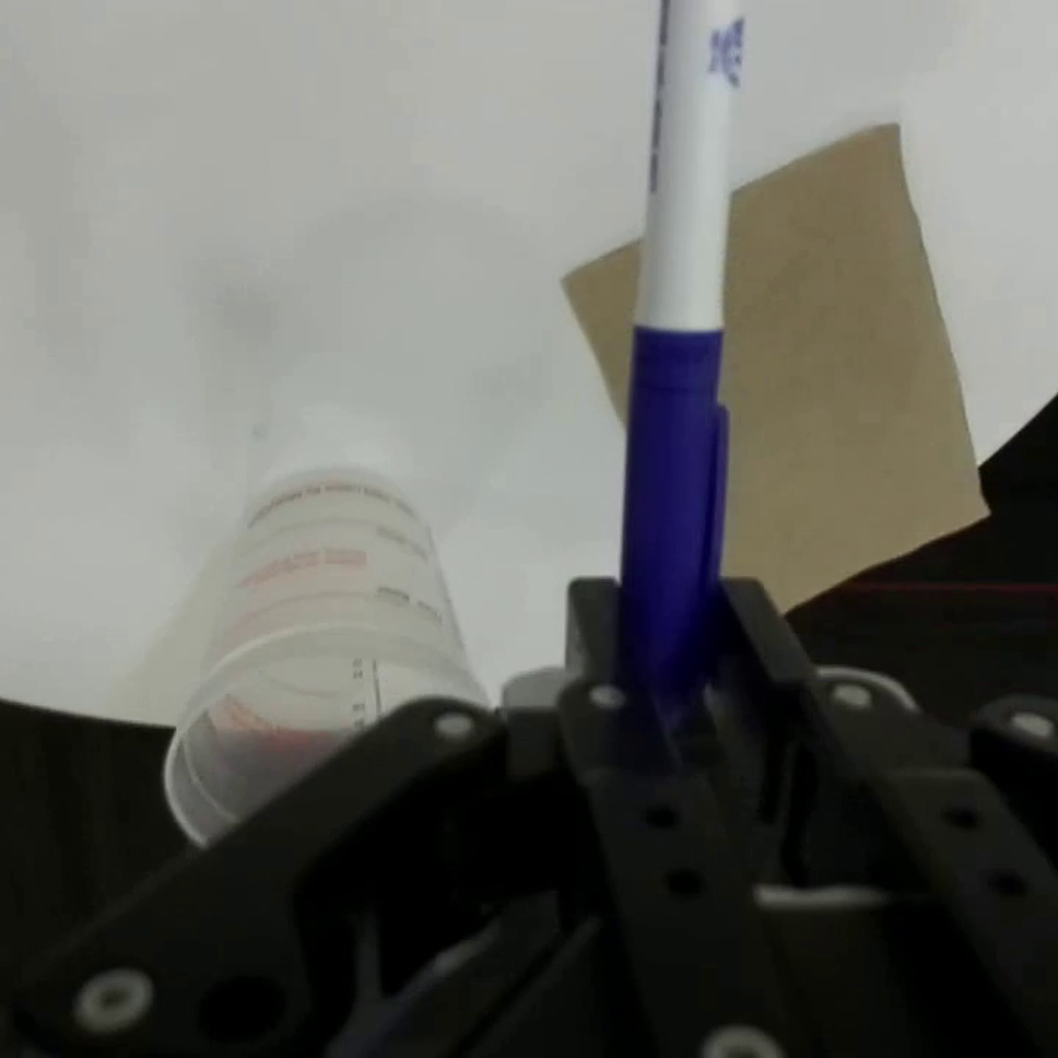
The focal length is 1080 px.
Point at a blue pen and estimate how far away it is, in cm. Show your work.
Position in the image: (676, 416)
Endpoints: (634, 347), (720, 352)
Size in pixels = sqrt((720 - 634)^2 + (352 - 347)^2) = 86 px
Physical size: about 1.1 cm
Distance from the camera = focal length * physical size / size in pixels = 1080 * 1.1 / 86 = 13.8 cm
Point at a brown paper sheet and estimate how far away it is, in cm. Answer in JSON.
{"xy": [853, 482], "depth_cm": 39.6}
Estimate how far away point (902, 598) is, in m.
1.456
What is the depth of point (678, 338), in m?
0.139
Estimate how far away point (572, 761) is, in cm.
11.5
